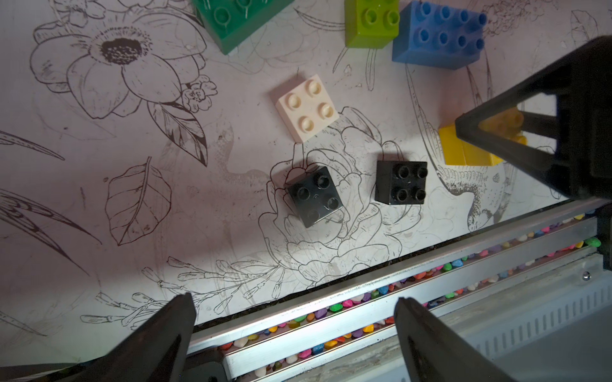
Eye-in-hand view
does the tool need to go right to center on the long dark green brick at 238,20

Nope.

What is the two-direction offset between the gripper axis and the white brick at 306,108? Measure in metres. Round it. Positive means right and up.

[0.01, 0.07]

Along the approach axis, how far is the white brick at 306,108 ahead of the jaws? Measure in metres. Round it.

0.09

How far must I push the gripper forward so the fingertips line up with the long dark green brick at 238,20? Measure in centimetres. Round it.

10

